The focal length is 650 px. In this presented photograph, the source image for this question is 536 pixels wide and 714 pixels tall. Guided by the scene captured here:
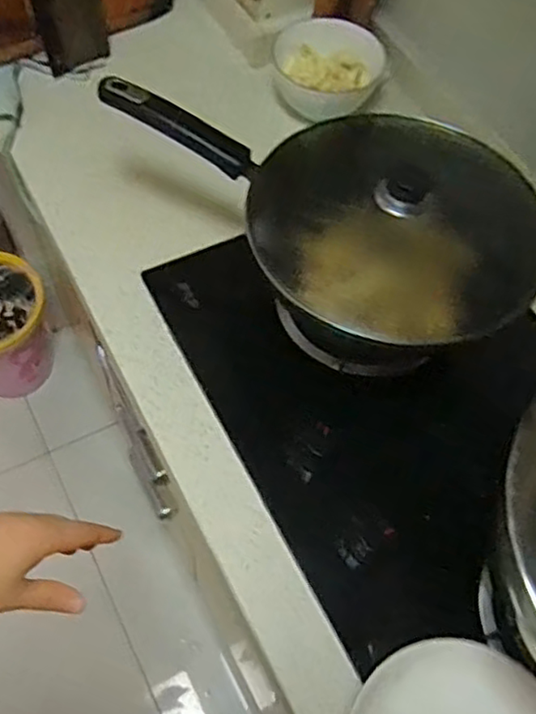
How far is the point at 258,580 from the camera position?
648 millimetres

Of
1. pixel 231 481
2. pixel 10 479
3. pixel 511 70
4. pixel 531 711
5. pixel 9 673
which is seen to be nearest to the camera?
pixel 531 711

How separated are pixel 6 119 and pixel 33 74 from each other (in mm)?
103

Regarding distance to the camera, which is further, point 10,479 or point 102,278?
point 10,479

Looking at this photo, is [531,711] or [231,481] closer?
[531,711]

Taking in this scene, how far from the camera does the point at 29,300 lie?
61.79 inches

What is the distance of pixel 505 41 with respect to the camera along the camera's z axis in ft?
3.220

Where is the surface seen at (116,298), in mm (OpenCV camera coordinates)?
(-187, -70, 798)

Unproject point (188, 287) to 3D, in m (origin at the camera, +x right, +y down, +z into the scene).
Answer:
(-0.099, -0.082, 0.799)

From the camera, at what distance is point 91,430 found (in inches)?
64.26

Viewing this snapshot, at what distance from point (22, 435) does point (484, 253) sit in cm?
141.0

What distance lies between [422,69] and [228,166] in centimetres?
46.8

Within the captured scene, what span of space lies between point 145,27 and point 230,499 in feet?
2.653

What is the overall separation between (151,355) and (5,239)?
1.189m

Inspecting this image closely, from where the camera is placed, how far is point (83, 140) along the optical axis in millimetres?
995

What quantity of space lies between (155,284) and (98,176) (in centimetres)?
25.8

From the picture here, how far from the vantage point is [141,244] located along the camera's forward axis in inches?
35.06

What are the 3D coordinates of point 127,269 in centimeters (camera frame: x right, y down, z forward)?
(-17.9, -10.7, 82.6)

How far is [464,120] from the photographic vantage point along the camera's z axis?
103.8 centimetres

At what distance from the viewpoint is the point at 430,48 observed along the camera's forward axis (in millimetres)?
1025

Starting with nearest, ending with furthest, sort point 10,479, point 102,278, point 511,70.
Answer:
point 102,278, point 511,70, point 10,479

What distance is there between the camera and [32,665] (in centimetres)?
144.6

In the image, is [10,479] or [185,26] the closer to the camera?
[185,26]
